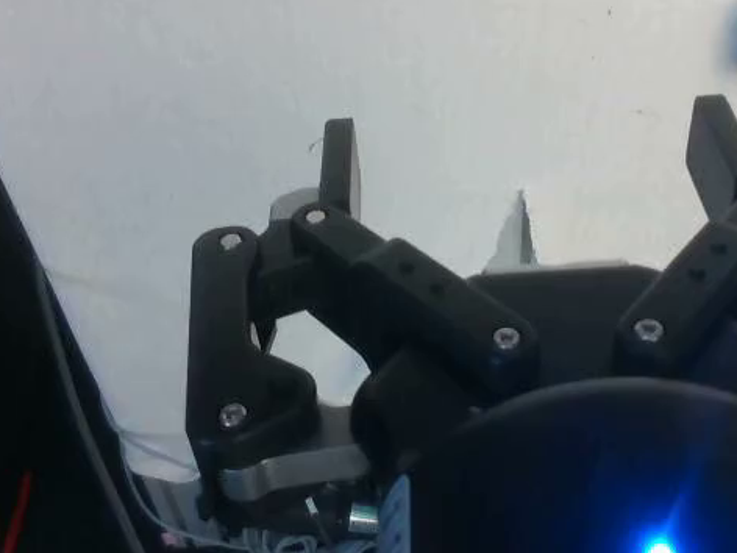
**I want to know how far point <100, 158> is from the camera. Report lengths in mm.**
682

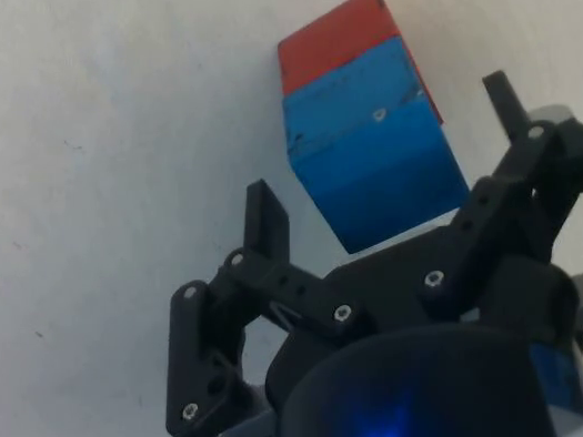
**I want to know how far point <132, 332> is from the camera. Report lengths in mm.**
412

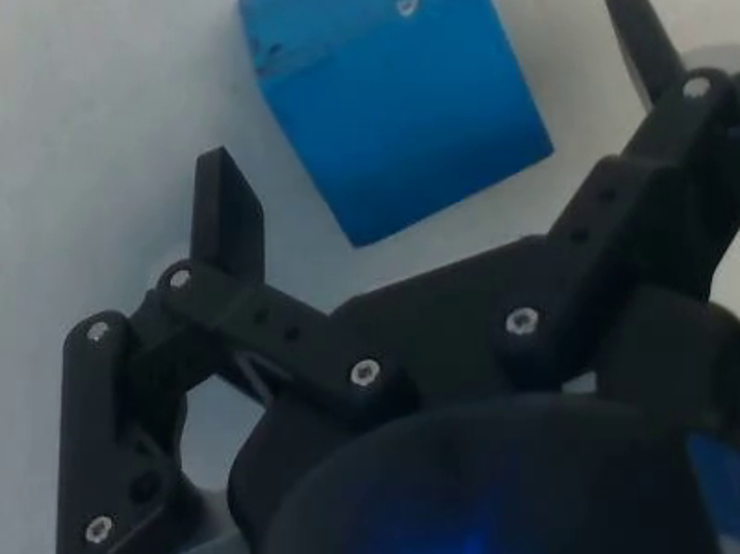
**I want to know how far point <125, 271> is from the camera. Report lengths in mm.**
307

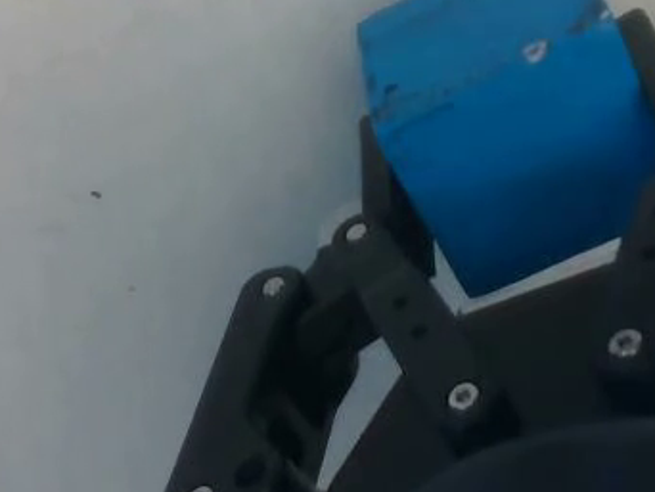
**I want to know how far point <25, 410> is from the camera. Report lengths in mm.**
365

